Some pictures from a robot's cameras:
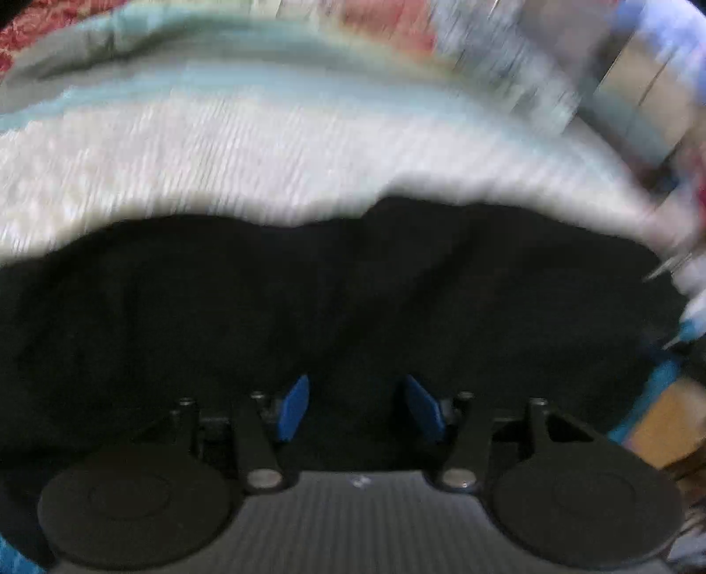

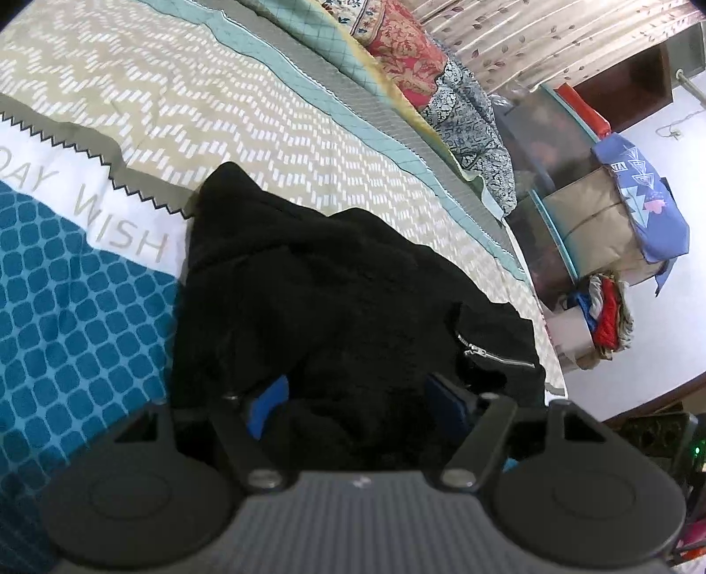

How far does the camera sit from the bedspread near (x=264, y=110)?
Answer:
275 millimetres
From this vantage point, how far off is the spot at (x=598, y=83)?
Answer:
1143 millimetres
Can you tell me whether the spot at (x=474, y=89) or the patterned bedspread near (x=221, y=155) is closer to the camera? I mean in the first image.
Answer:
the patterned bedspread near (x=221, y=155)
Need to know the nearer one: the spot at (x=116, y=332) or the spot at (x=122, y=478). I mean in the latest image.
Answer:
the spot at (x=122, y=478)
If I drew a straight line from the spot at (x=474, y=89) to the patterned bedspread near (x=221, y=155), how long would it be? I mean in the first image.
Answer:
552 millimetres
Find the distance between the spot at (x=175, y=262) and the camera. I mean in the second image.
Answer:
151 millimetres
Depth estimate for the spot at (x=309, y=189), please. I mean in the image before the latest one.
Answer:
245 millimetres
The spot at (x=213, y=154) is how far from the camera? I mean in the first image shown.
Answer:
236 millimetres
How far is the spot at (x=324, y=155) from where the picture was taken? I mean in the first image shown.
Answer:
277 millimetres
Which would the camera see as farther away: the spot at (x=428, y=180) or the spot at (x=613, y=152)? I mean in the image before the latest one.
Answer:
the spot at (x=613, y=152)
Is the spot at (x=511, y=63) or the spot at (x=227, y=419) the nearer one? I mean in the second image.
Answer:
the spot at (x=227, y=419)
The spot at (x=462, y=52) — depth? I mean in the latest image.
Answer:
1088 millimetres
